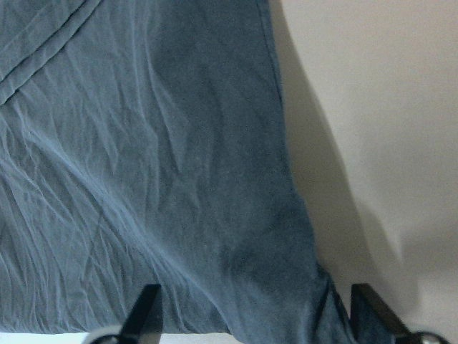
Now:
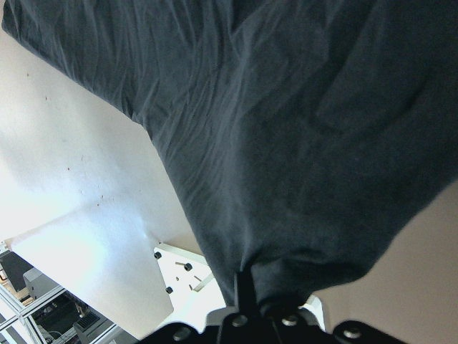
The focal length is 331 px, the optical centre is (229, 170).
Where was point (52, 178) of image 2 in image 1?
out of view
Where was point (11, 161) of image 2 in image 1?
out of view
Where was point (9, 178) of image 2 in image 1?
out of view
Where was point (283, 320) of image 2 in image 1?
on the gripper
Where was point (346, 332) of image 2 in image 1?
on the gripper
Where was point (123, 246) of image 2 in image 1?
out of view
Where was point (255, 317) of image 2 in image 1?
on the gripper
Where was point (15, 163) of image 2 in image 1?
out of view
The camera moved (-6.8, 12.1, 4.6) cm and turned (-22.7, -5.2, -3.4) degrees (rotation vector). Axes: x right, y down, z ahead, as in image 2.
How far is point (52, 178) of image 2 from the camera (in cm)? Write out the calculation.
Same point in image 1: out of view, so can't triangulate
Estimated depth ≈ 60.0 cm
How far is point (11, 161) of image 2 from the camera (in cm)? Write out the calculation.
Same point in image 1: out of view, so can't triangulate
Estimated depth ≈ 72.2 cm
